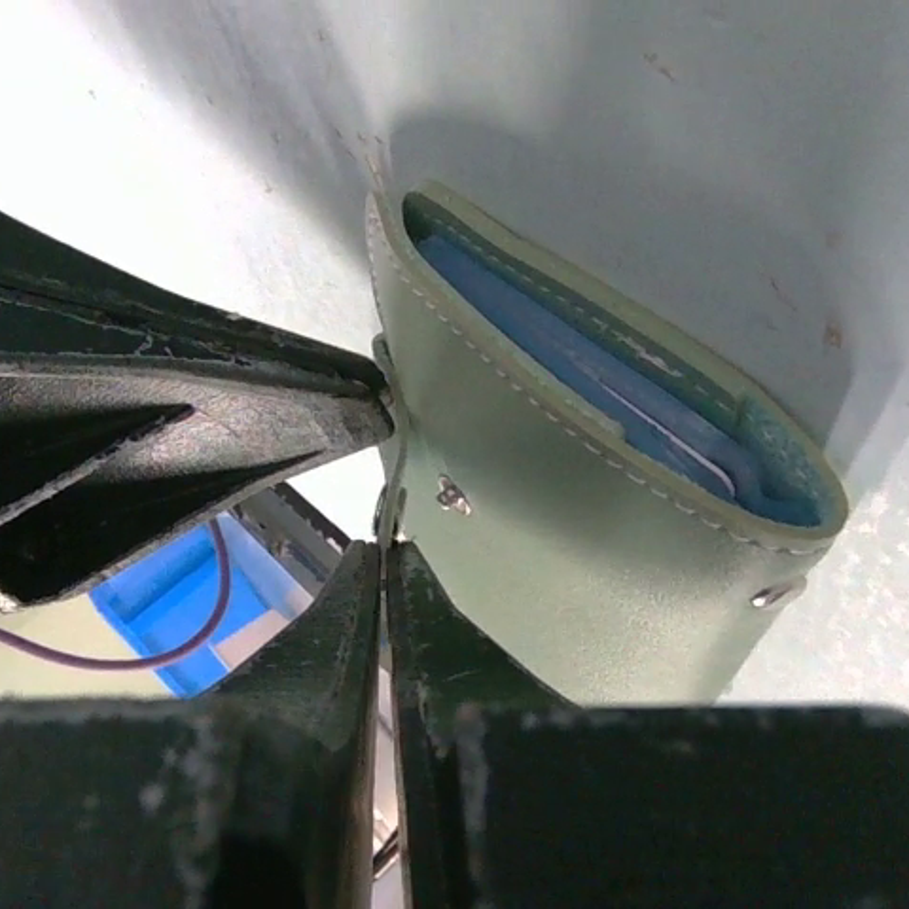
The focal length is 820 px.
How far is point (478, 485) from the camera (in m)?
0.13
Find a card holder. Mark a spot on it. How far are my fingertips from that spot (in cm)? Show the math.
Where the fingertips would meet: pixel (384, 552), depth ≈ 14.9 cm
Card holder: pixel (623, 531), depth ≈ 10.2 cm
Ahead = object depth - fingertip depth = 10.2 - 14.9 = -4.7 cm
Right of the fingertips ≈ 3.0 cm
Down from the fingertips ≈ -0.8 cm
Distance = √(ahead² + right² + down²) = √((-4.7)² + 3.0² + (-0.8)²) = 5.6 cm
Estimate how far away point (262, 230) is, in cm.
18.1
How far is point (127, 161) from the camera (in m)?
0.23
